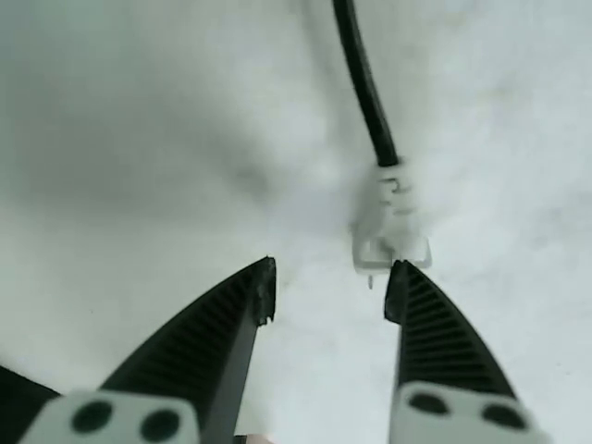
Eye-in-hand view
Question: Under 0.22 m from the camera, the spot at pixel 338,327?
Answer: yes

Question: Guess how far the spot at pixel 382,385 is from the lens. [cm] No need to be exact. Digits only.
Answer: 19

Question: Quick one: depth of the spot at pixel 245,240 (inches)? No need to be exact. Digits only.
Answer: 6

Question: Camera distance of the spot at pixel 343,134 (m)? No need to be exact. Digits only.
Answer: 0.12

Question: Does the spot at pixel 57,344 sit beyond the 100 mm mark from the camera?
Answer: yes

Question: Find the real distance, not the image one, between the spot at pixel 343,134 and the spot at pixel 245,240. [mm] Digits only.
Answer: 52

